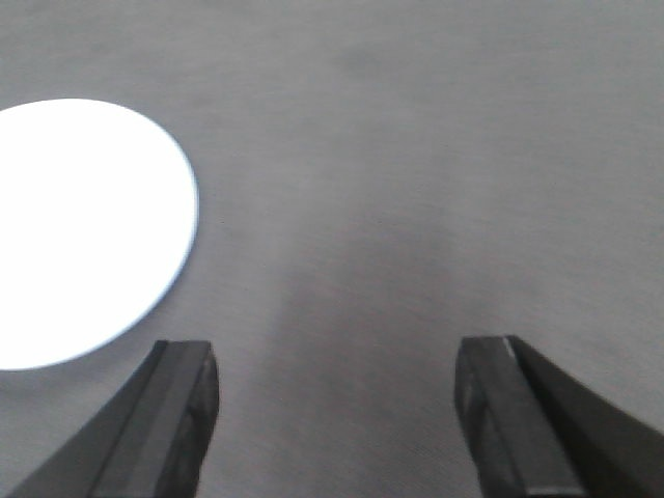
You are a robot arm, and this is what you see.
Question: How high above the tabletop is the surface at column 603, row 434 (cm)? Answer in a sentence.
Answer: Its height is 22.6 centimeters.

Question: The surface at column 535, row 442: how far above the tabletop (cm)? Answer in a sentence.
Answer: Its height is 22.0 centimeters.

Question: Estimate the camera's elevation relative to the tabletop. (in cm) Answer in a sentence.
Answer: It's 30.7 centimeters up.

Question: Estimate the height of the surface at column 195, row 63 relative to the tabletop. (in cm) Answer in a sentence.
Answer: It's 0.0 centimeters up.

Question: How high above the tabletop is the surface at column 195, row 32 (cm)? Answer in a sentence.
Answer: It's 0.0 centimeters up.

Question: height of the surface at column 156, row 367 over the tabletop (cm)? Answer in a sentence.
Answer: Its height is 20.4 centimeters.

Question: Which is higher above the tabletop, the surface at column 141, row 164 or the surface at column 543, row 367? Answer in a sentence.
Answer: It's the surface at column 543, row 367.

